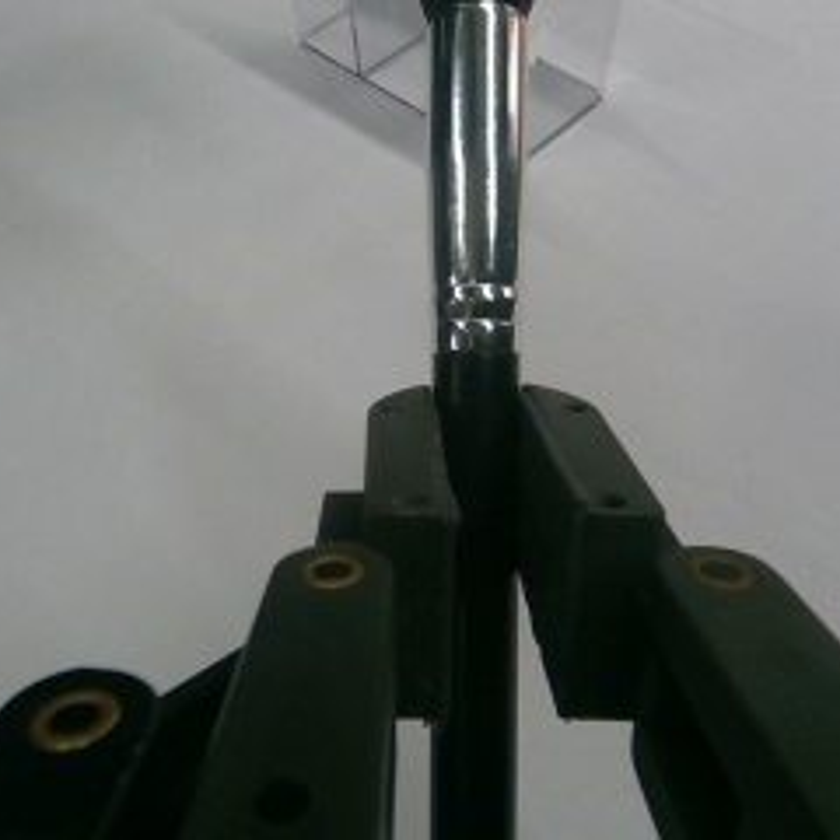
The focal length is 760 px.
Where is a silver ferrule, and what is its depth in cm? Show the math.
Pixel: (474, 285)
Edges: (432, 178), (519, 178)
Size in the image = 519 - 432 = 87 px
Actual size: about 1.1 cm
Distance = focal length * actual size / size in the image = 760 * 1.1 / 87 = 9.6 cm
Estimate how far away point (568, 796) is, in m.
0.18
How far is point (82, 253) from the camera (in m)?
0.28
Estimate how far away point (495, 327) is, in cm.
9.7
